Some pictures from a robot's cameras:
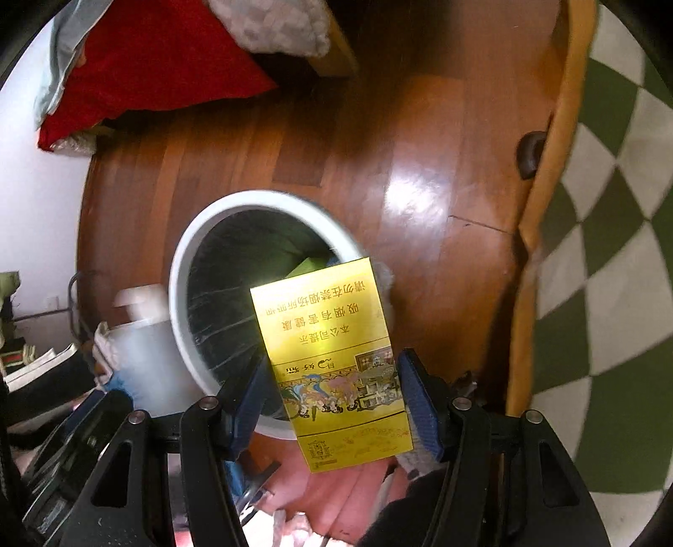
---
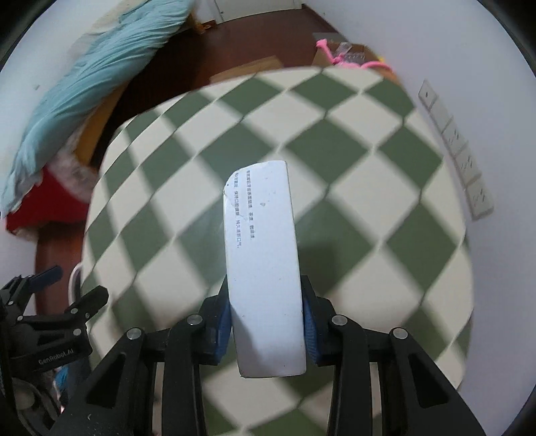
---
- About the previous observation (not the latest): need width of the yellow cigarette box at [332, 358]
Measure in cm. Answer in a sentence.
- Measured across, the yellow cigarette box at [332, 358] comes to 5.4 centimeters.
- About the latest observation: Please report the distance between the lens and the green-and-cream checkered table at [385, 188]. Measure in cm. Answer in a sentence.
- From where the picture was taken, the green-and-cream checkered table at [385, 188] is about 19.1 centimeters away.
